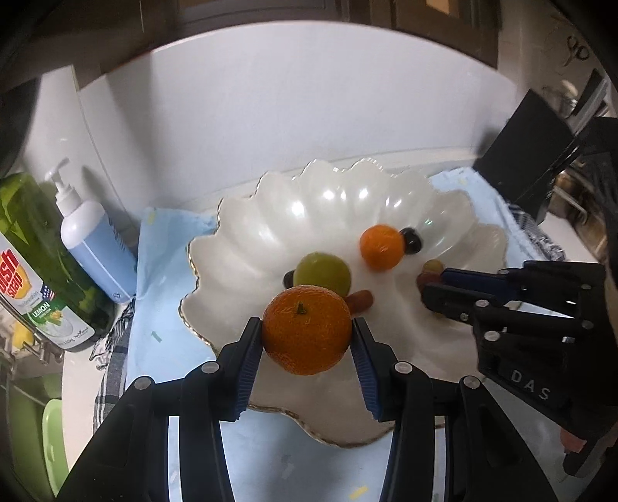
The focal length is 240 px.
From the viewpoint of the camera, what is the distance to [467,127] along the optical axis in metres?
0.316

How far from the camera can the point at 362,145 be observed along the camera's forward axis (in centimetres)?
28.7

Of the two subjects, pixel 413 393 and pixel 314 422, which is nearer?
pixel 413 393

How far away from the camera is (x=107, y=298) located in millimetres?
210

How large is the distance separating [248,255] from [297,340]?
0.148m

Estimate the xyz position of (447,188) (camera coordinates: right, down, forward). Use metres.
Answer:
(0.225, -0.118, 0.318)

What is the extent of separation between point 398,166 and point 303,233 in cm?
18.9

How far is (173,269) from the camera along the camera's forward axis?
0.251m

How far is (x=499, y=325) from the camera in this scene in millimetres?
78

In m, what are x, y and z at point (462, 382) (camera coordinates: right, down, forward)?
(0.055, 0.043, 0.063)

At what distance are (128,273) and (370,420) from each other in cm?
26.8

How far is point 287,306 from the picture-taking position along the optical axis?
4.26 inches

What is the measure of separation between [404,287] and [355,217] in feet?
0.337

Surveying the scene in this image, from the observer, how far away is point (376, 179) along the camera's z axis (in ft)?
0.871

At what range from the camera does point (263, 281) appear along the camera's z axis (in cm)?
22.6

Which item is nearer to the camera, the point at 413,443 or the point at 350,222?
the point at 413,443

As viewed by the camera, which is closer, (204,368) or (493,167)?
(204,368)

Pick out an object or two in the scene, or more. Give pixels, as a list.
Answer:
- black knife block [529, 154]
